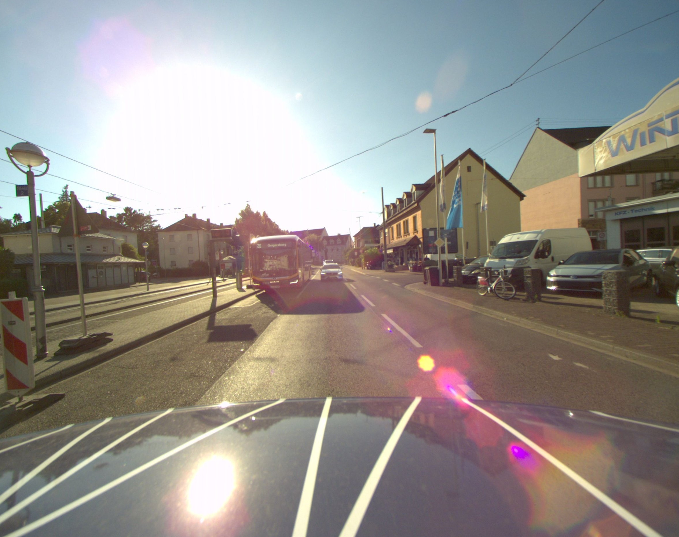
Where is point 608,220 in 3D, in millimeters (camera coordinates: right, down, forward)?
(17051, -3069, 17478)

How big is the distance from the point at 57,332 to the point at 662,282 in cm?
1732

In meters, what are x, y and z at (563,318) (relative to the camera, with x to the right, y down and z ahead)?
(5.51, 1.24, 6.77)

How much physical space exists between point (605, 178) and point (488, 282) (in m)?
4.31

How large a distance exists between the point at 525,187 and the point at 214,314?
4375cm

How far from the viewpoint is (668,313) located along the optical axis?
6.61 m

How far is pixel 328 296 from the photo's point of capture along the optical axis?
13.0 metres

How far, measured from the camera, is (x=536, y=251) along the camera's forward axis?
10.8 m

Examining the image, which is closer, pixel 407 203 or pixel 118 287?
pixel 118 287

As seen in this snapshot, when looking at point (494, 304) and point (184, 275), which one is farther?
point (184, 275)

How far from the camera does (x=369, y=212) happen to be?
94.1 feet

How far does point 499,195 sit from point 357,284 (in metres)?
21.6

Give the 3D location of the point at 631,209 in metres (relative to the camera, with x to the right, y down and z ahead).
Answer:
(17.11, -3.47, 16.20)

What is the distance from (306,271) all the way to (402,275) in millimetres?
12181

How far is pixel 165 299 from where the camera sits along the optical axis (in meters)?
14.0

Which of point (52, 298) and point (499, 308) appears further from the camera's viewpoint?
point (52, 298)

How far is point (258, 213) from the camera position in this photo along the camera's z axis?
5585 centimetres

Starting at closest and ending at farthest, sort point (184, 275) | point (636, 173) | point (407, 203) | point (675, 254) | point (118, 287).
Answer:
point (675, 254) < point (636, 173) < point (118, 287) < point (407, 203) < point (184, 275)

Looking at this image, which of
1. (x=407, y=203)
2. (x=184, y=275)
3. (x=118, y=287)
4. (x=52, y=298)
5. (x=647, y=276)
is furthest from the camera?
(x=184, y=275)

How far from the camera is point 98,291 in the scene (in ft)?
76.5

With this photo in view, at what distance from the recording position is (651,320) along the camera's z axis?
6.29m

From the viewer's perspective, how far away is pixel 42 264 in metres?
20.7

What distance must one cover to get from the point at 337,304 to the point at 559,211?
1408 inches
